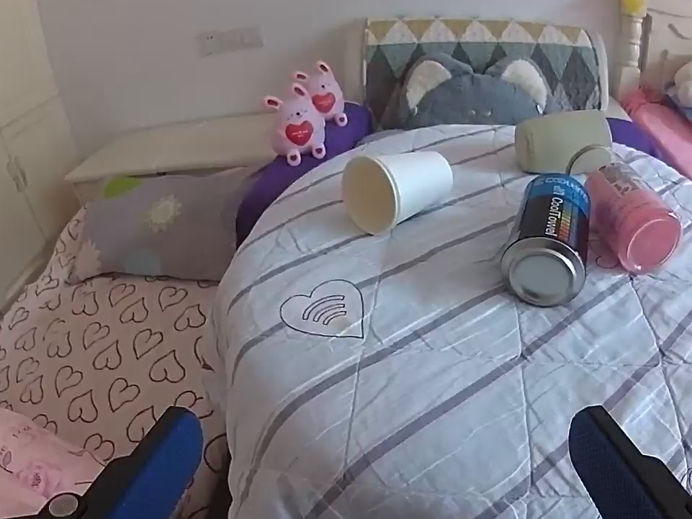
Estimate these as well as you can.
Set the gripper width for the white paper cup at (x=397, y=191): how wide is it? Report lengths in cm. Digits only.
6
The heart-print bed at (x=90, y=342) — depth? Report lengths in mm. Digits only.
925
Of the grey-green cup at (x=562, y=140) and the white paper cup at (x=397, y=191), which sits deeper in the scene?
grey-green cup
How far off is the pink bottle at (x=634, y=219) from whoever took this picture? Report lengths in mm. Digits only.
317
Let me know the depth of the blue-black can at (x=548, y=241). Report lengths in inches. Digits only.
12
